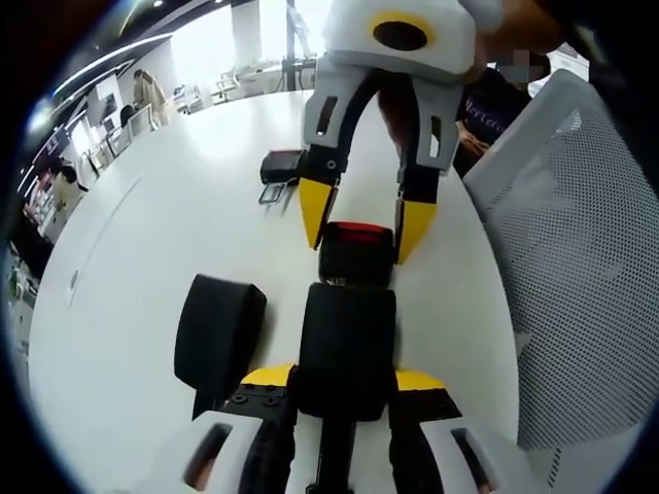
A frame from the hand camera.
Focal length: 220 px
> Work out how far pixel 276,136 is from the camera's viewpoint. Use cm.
approx. 28.4 centimeters
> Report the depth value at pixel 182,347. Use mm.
approx. 97 millimeters
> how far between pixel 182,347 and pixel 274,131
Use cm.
approx. 33.1 centimeters
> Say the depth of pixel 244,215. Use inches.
approx. 7.5 inches
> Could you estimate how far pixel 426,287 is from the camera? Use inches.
approx. 6.0 inches
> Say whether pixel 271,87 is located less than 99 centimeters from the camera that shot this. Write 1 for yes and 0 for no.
0
